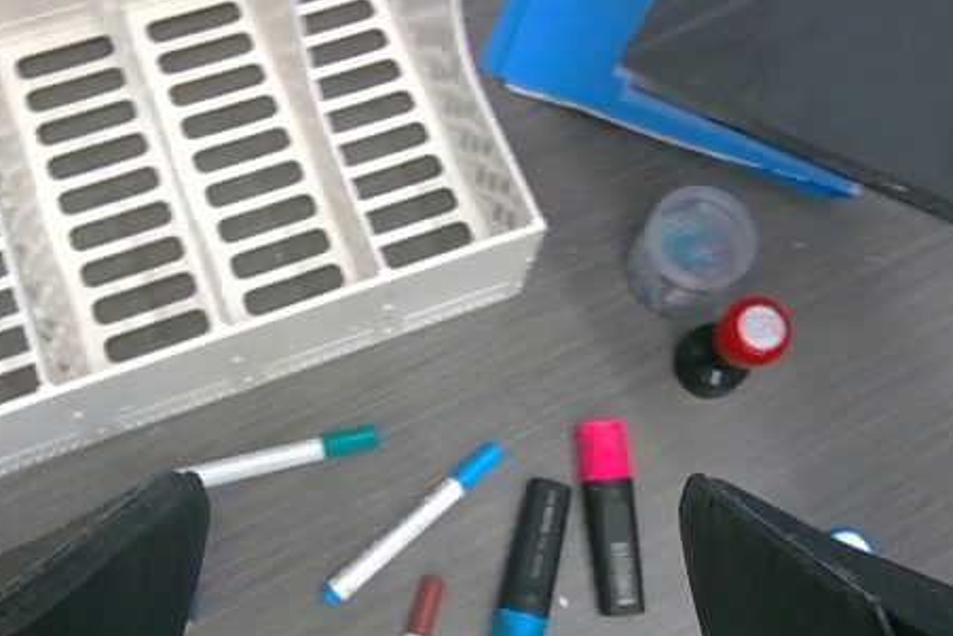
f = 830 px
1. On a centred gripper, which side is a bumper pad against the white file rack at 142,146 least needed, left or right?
right
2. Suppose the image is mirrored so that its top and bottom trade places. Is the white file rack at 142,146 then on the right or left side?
left
